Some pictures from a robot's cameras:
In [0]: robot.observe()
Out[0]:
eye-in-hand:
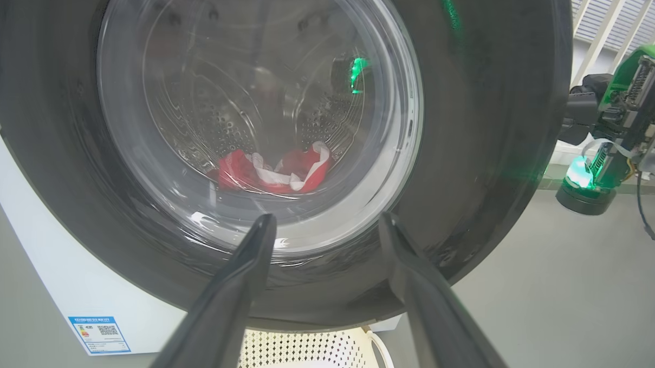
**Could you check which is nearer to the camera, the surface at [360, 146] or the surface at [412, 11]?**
The surface at [412, 11]

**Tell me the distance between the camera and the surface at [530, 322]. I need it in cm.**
67.0 centimeters

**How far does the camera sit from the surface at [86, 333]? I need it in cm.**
40.2 centimeters

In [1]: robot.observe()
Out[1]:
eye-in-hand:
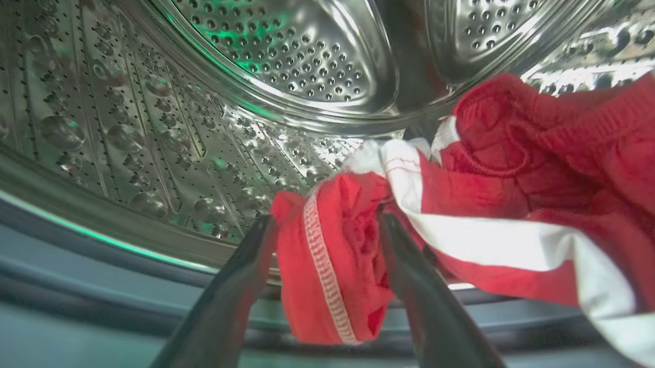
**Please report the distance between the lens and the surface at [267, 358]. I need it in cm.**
11.0 centimeters

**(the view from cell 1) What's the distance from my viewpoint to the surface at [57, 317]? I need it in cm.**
9.0 centimeters

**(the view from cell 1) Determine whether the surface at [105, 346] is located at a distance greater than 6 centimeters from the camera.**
Yes

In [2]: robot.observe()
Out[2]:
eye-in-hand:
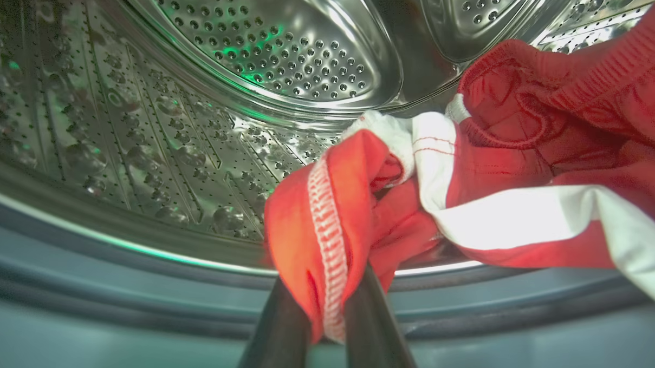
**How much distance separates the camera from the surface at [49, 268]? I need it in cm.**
9.8 centimeters

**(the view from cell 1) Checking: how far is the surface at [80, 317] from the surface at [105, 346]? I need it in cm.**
1.6 centimeters

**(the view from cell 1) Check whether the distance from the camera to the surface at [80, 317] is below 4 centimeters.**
No

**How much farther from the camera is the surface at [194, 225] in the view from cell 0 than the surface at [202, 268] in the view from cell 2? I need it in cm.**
21.9 centimeters

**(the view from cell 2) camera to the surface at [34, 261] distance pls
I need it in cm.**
9.7 centimeters

